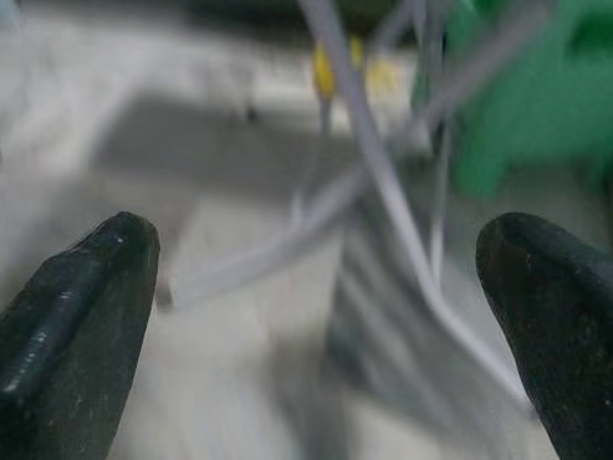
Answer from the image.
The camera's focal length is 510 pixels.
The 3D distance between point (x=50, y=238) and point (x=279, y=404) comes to 50.5cm.
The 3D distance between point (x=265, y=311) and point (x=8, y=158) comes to 63.5cm.
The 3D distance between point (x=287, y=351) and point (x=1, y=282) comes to 50.0cm.
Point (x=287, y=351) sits 80.6cm from the camera.
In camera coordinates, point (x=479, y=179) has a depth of 95.3cm.
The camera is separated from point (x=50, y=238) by 89.4cm.
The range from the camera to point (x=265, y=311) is 83.9cm.
